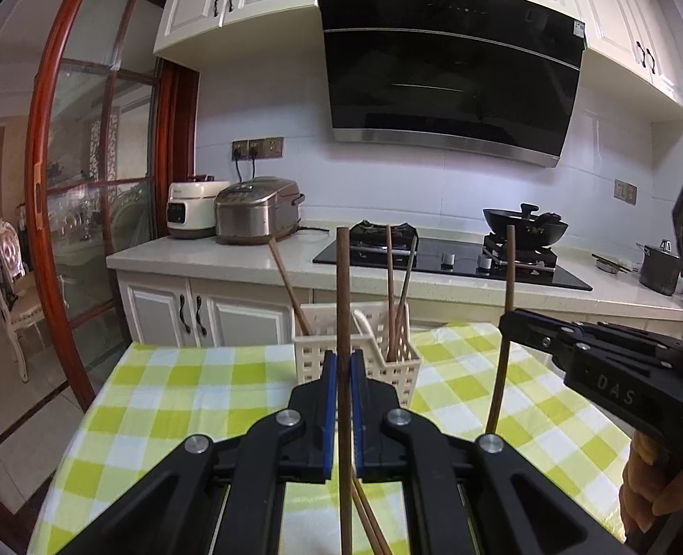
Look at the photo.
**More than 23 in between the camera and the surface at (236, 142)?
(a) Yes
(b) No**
a

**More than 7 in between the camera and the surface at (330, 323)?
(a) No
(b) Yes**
b

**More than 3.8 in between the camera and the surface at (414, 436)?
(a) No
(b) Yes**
a

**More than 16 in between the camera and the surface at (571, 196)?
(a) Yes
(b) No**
a

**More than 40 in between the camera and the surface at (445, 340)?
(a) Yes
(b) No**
b

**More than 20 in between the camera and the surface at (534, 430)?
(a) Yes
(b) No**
b

